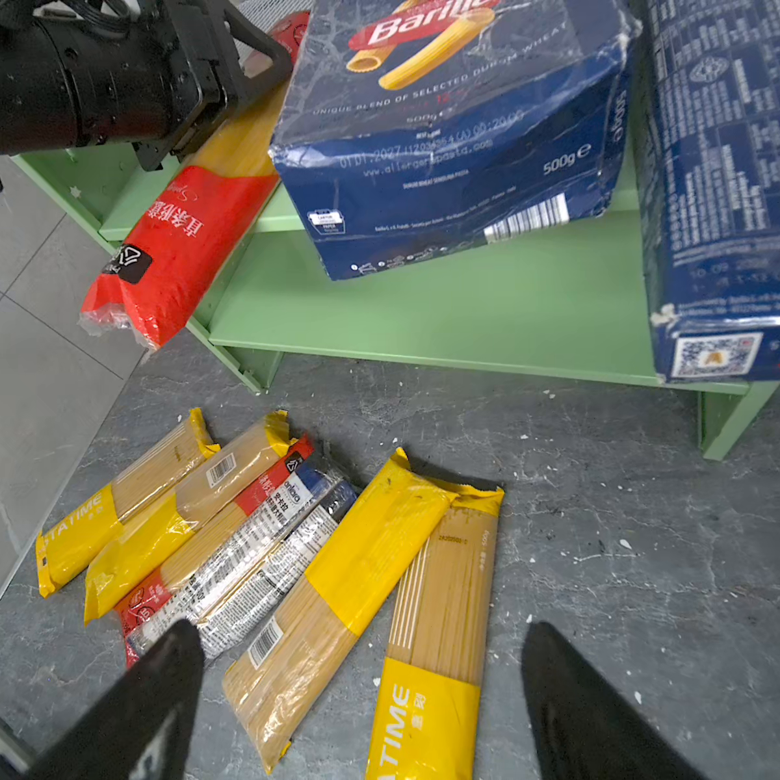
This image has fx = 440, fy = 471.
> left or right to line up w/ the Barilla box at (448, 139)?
Right.
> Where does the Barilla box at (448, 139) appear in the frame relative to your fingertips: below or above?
Above.
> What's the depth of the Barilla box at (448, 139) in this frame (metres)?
Approx. 0.163 metres.
